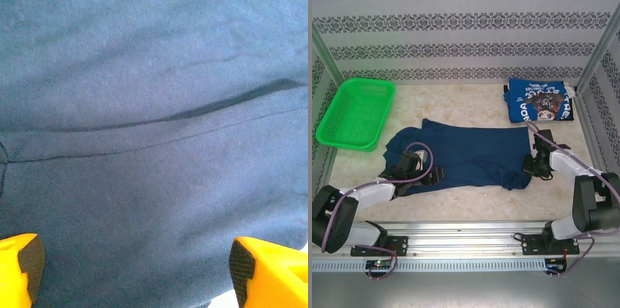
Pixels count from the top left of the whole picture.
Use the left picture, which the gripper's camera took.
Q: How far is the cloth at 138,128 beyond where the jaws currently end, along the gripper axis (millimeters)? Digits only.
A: 51
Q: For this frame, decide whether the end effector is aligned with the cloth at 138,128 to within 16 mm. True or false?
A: false
